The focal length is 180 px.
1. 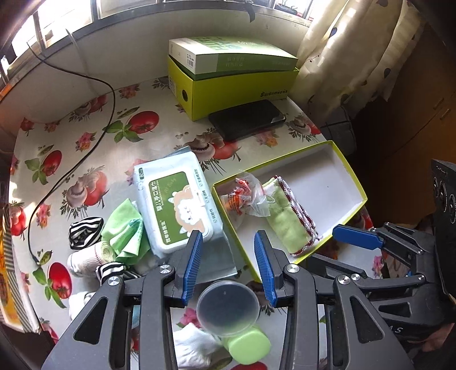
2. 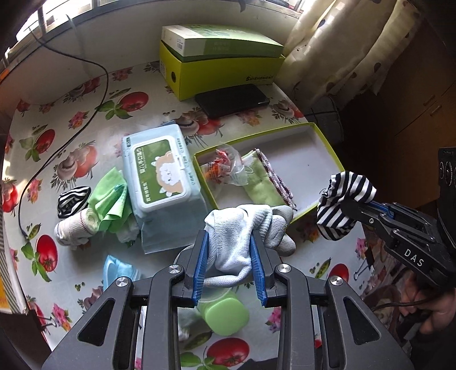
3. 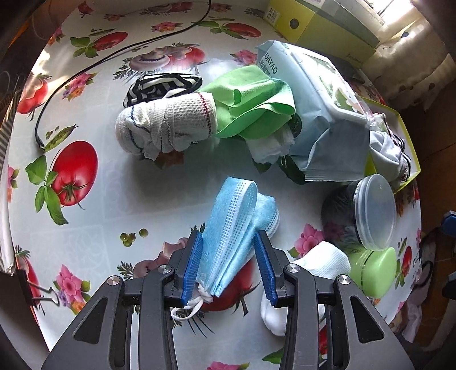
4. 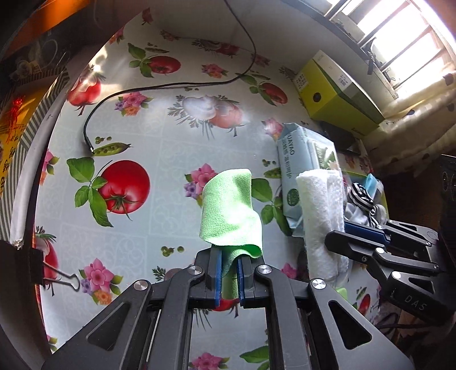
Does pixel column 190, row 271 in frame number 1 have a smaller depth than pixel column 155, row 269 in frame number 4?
Yes
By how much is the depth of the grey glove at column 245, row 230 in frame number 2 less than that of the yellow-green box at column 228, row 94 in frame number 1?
188mm
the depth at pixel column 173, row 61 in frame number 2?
About 258mm
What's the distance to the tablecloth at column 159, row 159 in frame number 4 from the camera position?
About 209mm
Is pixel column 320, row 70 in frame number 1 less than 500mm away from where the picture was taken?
Yes
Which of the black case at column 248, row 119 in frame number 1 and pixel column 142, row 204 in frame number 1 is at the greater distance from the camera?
The black case at column 248, row 119 in frame number 1
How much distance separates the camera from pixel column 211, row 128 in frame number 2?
About 315mm
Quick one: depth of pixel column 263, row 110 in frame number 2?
About 366mm
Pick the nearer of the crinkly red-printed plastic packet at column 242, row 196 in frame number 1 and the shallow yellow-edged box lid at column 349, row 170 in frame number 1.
The crinkly red-printed plastic packet
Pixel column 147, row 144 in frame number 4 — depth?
About 208mm
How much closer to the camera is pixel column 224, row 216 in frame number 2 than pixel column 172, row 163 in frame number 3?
23mm
